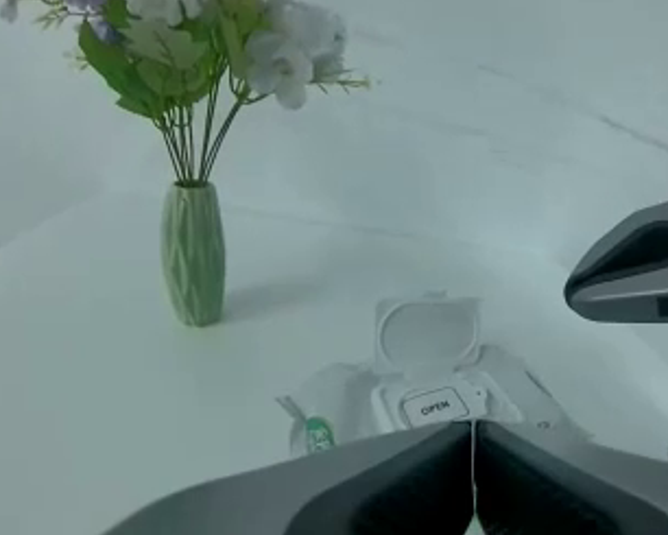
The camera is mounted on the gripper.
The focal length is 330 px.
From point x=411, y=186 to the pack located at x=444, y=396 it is 44.2 cm.
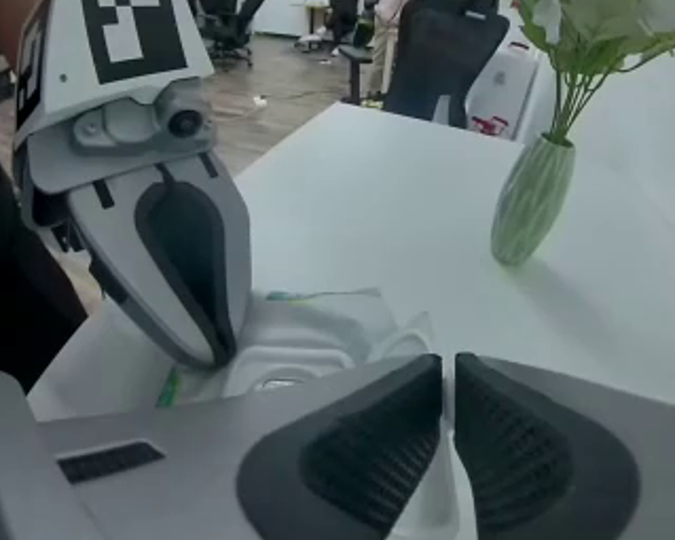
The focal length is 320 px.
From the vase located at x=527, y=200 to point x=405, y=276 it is 12.6 cm.
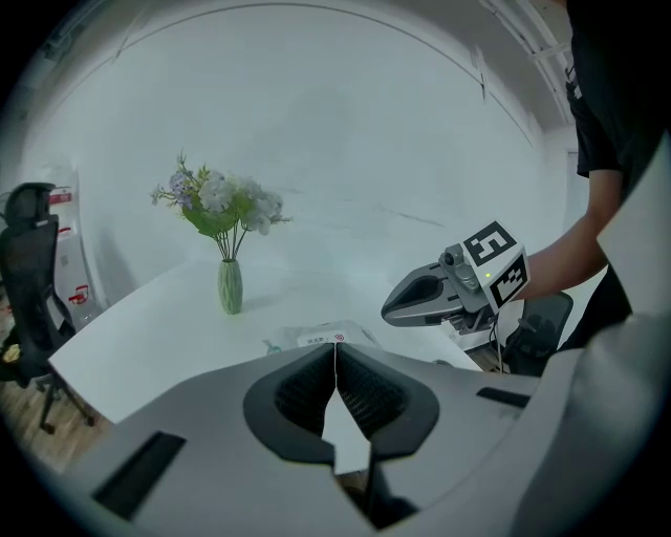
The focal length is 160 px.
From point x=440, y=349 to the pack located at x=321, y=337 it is 31.2 cm.
